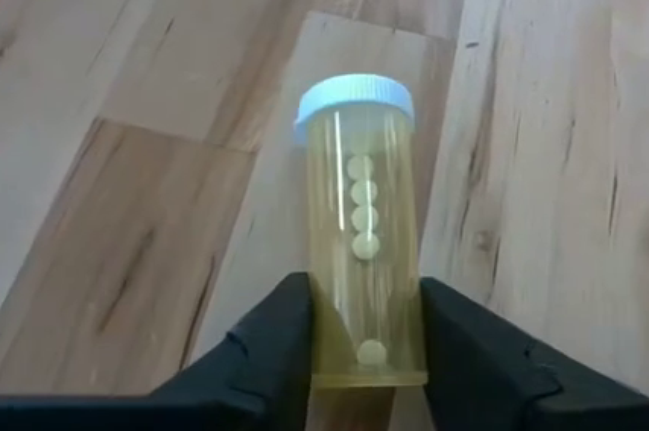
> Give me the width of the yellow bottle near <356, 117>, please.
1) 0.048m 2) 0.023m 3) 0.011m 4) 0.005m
2) 0.023m
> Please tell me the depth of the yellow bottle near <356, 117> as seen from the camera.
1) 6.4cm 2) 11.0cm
2) 11.0cm
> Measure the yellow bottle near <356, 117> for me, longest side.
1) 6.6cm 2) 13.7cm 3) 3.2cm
1) 6.6cm
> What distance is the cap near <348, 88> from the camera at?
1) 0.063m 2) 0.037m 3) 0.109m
3) 0.109m
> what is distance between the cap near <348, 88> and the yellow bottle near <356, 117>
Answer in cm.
0.7cm
